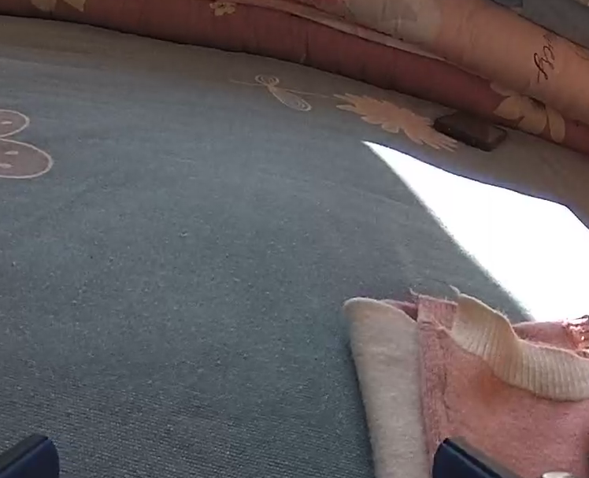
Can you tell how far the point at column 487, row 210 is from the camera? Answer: Approximately 0.474 metres.
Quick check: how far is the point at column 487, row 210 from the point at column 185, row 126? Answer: Approximately 0.258 metres.
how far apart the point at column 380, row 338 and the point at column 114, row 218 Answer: Approximately 0.158 metres.
